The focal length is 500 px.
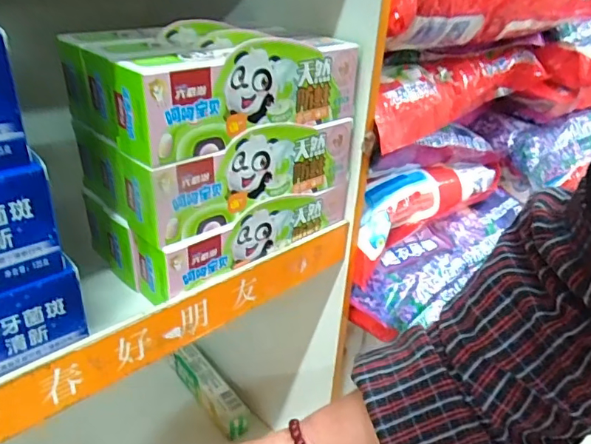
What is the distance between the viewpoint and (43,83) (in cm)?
46.2

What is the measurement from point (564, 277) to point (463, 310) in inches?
2.91

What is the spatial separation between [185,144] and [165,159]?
0.01 m

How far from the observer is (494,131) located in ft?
1.88

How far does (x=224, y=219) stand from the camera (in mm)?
306

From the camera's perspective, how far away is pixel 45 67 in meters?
0.45

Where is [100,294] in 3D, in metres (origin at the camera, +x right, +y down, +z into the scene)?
(-0.126, 0.047, 0.323)

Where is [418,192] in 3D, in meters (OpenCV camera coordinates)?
(0.109, -0.027, 0.444)

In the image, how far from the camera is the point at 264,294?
0.35 metres

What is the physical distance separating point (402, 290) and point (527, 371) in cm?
13.9

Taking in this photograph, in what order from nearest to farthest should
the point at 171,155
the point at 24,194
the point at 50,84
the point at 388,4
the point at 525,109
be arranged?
1. the point at 24,194
2. the point at 171,155
3. the point at 388,4
4. the point at 50,84
5. the point at 525,109

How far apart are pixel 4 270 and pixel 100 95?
0.11 meters

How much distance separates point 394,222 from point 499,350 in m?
0.15

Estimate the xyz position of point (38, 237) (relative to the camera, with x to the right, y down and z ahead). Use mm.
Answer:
(-120, 7, 234)

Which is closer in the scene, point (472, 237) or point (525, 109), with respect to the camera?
point (472, 237)

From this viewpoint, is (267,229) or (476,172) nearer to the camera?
(267,229)

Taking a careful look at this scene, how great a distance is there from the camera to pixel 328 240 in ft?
1.26

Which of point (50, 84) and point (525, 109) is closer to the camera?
point (50, 84)

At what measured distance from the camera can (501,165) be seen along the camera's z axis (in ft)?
1.85

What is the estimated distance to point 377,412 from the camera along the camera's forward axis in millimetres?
316

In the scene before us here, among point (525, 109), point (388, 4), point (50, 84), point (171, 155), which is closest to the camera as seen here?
point (171, 155)

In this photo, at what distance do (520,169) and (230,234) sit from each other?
0.38 meters

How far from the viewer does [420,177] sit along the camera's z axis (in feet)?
1.48
